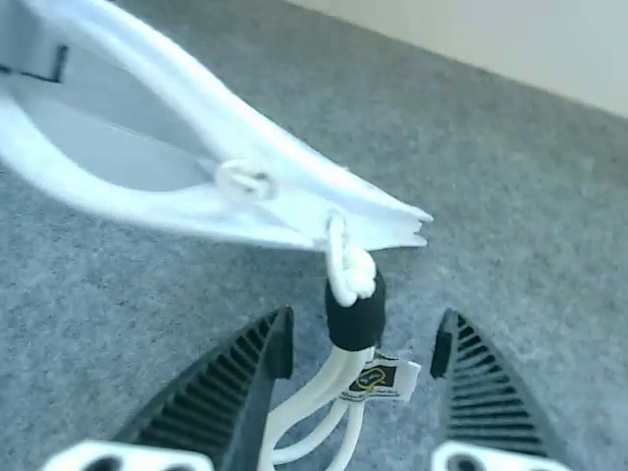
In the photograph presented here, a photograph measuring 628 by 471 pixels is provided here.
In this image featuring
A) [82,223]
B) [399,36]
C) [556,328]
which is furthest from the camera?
[399,36]

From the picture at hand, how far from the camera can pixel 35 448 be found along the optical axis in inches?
7.53

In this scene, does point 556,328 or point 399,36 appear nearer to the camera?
point 556,328

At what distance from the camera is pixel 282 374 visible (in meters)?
0.12

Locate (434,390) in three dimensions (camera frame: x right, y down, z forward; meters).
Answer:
(0.052, 0.073, 0.211)

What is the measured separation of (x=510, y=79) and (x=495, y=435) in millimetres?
413

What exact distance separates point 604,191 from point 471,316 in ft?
0.51

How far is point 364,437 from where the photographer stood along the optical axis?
0.20 metres

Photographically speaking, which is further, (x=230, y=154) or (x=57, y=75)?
(x=57, y=75)

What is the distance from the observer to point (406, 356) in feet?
0.73

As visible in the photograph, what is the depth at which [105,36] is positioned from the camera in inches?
4.41

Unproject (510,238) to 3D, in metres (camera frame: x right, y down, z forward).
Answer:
(0.117, 0.002, 0.279)

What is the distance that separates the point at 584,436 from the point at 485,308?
7.3 cm

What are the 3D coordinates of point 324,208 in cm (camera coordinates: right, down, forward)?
(0.0, -0.7, 10.6)

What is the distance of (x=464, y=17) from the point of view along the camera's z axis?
0.43 meters

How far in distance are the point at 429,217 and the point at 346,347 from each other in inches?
6.93

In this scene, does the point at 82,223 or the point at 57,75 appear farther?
the point at 82,223

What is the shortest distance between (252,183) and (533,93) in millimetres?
387

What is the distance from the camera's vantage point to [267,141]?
0.10 m

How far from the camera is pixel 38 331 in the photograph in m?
0.23

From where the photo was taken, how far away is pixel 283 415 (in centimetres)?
14.2

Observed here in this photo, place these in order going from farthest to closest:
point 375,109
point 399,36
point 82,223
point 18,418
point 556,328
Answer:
1. point 399,36
2. point 375,109
3. point 82,223
4. point 556,328
5. point 18,418

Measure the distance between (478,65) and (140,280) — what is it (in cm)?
37.3
